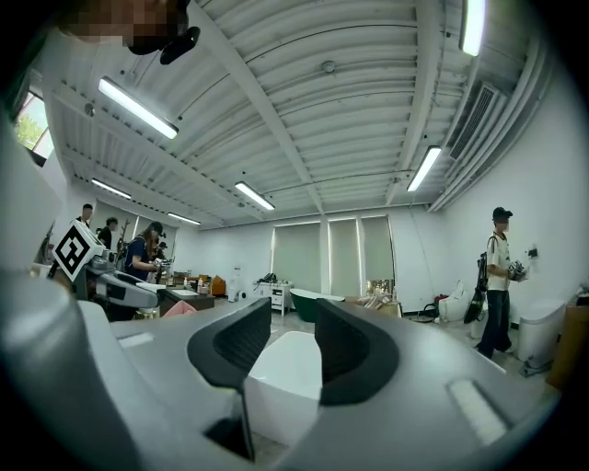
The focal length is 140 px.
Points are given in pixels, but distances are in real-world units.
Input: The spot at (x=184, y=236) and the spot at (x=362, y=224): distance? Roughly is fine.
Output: approx 21 feet
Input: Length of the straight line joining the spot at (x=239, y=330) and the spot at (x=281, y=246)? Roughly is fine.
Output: My estimate is 14 feet.
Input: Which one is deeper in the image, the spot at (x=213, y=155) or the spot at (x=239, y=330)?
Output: the spot at (x=213, y=155)
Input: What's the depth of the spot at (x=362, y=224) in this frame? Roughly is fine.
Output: It's 12 feet away.
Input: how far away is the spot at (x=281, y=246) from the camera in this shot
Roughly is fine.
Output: I'd estimate 14 feet.
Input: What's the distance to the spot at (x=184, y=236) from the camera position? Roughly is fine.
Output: It's 15 feet away.
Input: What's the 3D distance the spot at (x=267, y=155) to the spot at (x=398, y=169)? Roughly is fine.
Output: Close to 9 feet.
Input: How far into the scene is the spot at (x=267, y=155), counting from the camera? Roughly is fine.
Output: Close to 8 feet.
